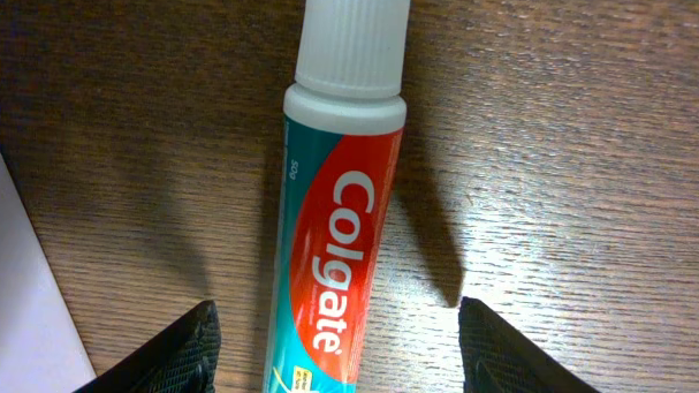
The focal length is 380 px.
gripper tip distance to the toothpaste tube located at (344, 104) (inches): 2
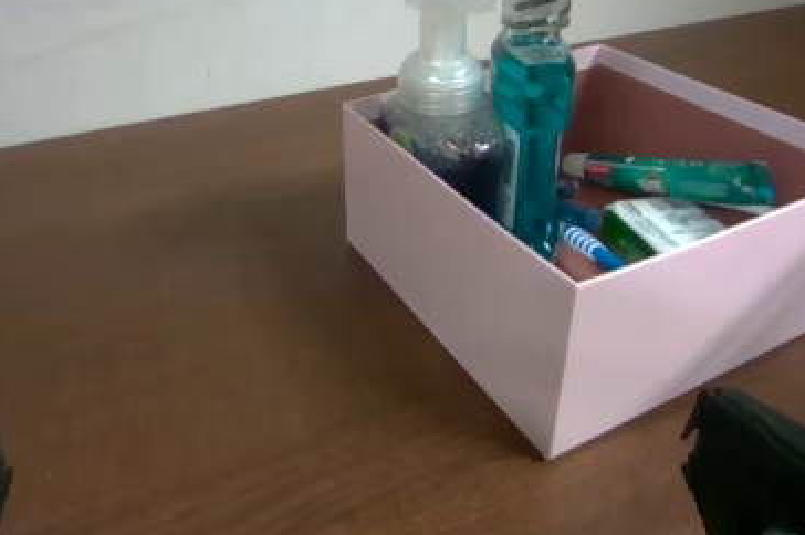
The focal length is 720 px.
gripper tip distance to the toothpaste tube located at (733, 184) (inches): 14
